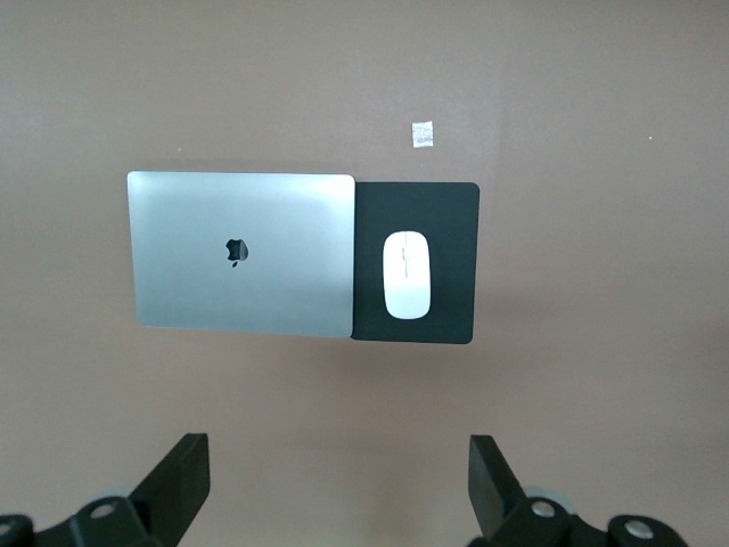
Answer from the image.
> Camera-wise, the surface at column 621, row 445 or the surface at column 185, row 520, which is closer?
The surface at column 185, row 520
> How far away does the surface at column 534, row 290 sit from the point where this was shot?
0.553m
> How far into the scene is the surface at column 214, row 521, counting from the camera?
0.664m
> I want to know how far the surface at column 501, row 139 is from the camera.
0.523m
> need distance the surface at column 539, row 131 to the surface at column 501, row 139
0.044m
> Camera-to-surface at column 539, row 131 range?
0.517m
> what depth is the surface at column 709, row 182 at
0.509m
